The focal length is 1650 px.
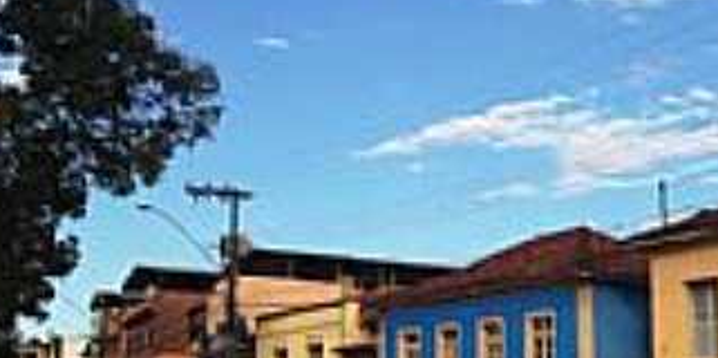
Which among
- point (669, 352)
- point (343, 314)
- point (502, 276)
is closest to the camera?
point (669, 352)

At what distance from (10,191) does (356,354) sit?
22011 mm

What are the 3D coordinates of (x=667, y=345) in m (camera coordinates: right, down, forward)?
(6.76, 3.64, 35.75)

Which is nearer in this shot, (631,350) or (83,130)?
(83,130)

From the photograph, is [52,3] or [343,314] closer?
[52,3]

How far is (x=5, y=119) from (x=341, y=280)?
44.0m

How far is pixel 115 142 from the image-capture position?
32.5 meters

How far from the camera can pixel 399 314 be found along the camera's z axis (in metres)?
48.7

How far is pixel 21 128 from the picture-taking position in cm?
3110

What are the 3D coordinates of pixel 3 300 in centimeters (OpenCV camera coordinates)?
(-698, 240, 3257)

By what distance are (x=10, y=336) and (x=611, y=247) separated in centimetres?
1577

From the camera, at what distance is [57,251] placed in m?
35.9

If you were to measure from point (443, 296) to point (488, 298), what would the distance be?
2.50 meters

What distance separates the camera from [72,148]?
32.3 metres

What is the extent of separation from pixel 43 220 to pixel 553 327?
43.4 ft

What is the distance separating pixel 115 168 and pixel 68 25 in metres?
3.32

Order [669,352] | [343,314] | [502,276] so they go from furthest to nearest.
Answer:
[343,314], [502,276], [669,352]

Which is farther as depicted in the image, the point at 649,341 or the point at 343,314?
the point at 343,314

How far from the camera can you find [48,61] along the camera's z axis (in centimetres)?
3089

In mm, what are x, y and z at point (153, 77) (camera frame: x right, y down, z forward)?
(-3989, -1971, 32257)

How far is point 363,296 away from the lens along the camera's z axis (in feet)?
174

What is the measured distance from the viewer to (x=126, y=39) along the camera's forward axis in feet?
103

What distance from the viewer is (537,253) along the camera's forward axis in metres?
45.9
